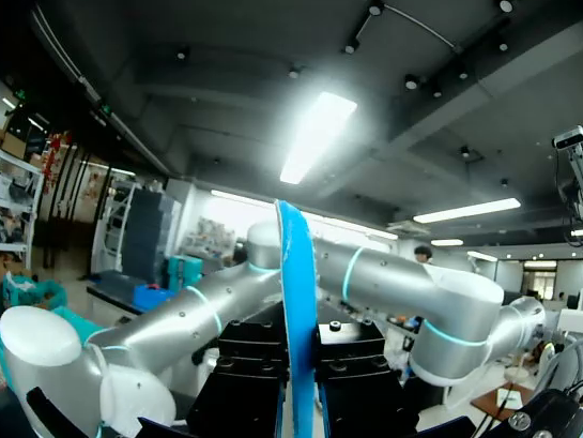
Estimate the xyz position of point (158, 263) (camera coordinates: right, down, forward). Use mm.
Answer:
(-1078, 359, 1584)

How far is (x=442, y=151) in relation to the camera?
2.481 metres

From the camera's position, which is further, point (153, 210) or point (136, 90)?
point (136, 90)

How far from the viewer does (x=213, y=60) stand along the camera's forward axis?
6.687 ft

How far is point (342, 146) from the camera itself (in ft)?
9.850

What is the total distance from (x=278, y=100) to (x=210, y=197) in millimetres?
3077

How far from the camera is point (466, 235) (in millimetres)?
4553

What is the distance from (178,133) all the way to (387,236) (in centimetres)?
502.6

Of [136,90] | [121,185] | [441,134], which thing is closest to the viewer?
[441,134]

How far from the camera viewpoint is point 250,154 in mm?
4061

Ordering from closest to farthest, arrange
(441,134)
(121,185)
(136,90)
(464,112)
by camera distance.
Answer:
(464,112), (441,134), (136,90), (121,185)

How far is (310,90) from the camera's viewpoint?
7.459 feet

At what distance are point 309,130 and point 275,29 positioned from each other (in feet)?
3.609

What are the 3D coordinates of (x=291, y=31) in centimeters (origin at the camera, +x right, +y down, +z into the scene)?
(-2.1, -169.8, 153.1)

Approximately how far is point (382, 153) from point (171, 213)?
2.413 metres

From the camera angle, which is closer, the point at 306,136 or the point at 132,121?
the point at 306,136

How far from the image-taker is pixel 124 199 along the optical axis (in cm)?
325.9

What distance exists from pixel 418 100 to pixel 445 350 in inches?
91.39

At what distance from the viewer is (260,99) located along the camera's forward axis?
8.046ft

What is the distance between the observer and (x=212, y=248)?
461.2 cm

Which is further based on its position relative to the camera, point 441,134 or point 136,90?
point 136,90

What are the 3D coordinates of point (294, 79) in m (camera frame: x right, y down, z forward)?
(0.022, -1.537, 2.165)

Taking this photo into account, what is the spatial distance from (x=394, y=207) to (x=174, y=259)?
4.349m
